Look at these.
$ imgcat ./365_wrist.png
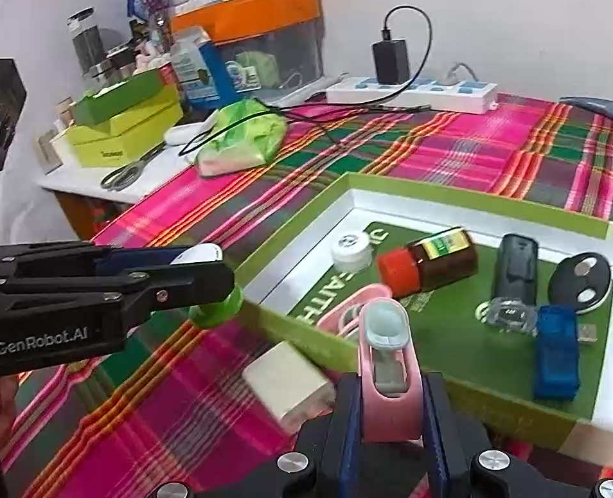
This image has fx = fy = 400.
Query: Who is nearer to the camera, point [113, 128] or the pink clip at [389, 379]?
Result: The pink clip at [389, 379] is closer to the camera.
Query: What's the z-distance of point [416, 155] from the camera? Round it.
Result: Around 39 centimeters.
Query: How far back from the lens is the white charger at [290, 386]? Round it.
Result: Approximately 19 centimeters.
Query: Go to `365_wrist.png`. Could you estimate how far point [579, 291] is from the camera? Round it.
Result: Depth: 18 centimeters.
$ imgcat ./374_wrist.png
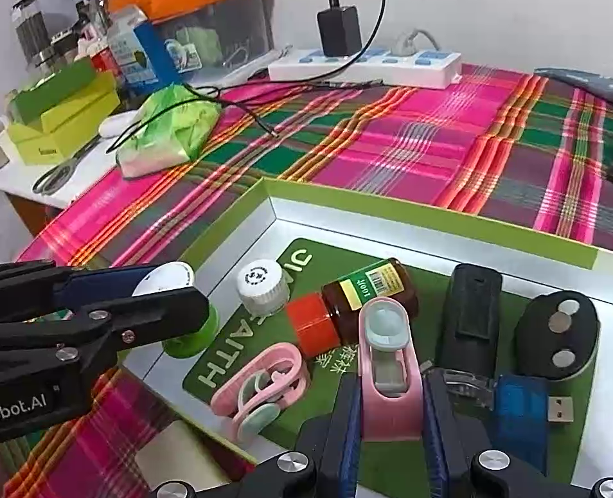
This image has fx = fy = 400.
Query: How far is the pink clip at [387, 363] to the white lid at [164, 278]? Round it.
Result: They're about 11 centimeters apart.
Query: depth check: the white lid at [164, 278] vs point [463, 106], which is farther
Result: Farther: point [463, 106]
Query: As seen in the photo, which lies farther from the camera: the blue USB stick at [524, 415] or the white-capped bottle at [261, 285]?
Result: That would be the white-capped bottle.
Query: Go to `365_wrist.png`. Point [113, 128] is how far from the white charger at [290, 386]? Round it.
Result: I'd say 60 centimeters.
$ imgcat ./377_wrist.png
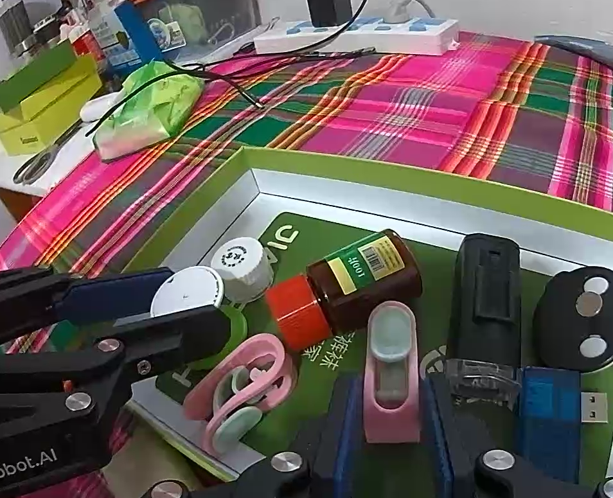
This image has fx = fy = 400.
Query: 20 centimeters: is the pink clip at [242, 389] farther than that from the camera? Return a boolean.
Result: False
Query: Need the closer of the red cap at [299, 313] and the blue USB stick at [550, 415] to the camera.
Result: The blue USB stick, it seems.
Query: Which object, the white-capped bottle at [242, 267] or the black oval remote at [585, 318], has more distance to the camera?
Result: It's the white-capped bottle.
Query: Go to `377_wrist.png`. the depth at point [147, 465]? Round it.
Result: Roughly 12 centimeters.
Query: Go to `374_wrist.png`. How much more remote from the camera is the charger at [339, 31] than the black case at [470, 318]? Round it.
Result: It's 29 centimeters farther away.
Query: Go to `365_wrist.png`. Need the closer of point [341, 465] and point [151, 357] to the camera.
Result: Point [341, 465] is nearer.
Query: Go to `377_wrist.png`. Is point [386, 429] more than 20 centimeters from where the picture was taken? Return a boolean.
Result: False
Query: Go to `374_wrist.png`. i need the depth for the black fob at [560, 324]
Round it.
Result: Its depth is about 14 centimeters.
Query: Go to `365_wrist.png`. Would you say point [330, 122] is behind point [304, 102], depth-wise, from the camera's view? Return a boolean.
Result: False
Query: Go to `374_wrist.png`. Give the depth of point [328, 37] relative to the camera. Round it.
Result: Maybe 46 centimeters.
